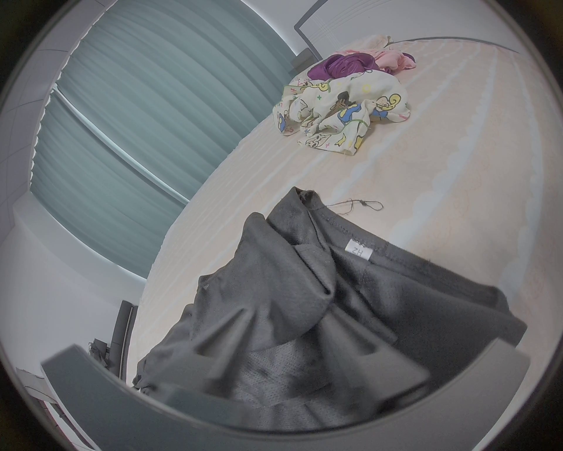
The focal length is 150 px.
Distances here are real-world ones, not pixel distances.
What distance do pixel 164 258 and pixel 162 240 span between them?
123.4cm

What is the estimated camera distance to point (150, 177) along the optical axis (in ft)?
3.833

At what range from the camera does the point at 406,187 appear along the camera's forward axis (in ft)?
0.327

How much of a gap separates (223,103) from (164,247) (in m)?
1.266

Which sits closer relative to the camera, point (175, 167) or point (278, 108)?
point (278, 108)

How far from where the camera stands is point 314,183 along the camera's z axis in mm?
180

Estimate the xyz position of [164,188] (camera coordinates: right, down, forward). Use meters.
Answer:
(-1.176, -0.369, 1.281)

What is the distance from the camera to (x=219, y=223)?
1.056 ft

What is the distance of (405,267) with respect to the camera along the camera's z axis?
0.250ft

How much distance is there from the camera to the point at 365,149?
5.96 inches

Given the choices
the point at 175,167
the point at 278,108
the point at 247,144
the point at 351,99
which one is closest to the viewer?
the point at 351,99

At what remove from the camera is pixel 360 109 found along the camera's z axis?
0.451ft

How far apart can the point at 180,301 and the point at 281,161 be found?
13.90 inches

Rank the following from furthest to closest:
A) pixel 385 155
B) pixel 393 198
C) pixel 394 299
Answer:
pixel 385 155
pixel 393 198
pixel 394 299

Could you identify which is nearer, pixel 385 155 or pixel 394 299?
pixel 394 299

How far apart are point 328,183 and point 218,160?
4.760ft

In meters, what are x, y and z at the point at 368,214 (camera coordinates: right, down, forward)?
(0.071, -0.009, 0.113)

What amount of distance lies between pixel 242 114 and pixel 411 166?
1.501m

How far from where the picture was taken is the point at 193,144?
1169 mm

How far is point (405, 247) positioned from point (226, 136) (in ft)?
5.032

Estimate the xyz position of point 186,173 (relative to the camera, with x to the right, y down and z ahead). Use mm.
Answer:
(-916, -508, 1286)

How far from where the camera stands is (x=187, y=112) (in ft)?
3.273

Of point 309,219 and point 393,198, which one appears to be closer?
point 393,198
